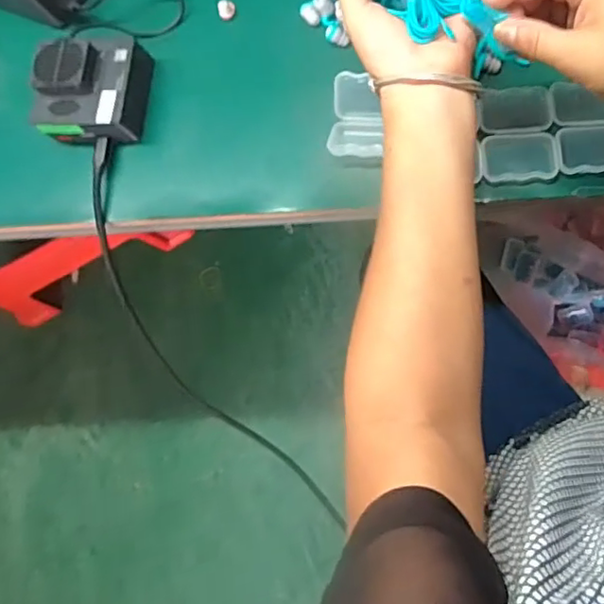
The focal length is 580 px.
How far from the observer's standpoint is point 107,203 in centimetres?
47.7

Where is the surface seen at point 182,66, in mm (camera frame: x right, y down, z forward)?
(-93, -201, 489)

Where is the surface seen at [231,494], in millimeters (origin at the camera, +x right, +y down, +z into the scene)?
(-103, 328, 1173)

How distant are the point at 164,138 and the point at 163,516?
2.930 feet

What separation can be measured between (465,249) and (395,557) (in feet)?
0.511

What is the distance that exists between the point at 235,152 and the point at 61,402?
36.71 inches

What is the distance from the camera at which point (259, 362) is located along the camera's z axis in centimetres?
122.2

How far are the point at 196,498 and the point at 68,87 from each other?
2.925ft

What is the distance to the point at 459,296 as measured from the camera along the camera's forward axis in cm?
31.8

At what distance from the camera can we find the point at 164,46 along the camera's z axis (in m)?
0.492

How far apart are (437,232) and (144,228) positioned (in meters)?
0.252

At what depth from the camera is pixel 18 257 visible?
3.757ft

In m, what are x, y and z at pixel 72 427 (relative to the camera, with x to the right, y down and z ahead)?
(-0.399, 0.211, 1.262)

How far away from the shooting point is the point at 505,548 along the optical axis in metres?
0.328

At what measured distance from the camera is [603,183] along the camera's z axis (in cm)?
38.1

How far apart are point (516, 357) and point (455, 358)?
0.966ft

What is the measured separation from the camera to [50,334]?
1.269 meters

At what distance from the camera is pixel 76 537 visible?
1248 millimetres
